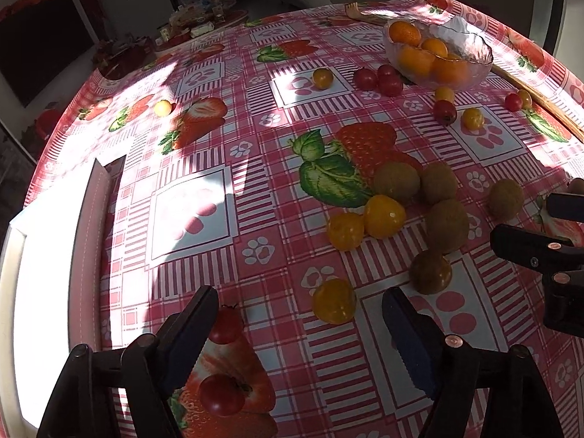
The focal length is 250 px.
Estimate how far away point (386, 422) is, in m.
0.087
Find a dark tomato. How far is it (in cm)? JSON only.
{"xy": [220, 394], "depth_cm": 9.2}
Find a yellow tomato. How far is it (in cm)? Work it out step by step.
Pixel: (334, 301)
Edge pixels: (312, 298), (355, 303)
Span in the image = √((355 − 312)² + (303 − 298)²) = 43 px
Physical span ≈ 2.0 cm
Distance from the camera = focal length × physical span / span in the image = 250 × 2.0 / 43 = 11.6 cm
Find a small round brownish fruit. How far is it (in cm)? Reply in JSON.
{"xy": [446, 219], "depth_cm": 11.5}
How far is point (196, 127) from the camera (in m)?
0.223
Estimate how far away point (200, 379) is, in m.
0.110
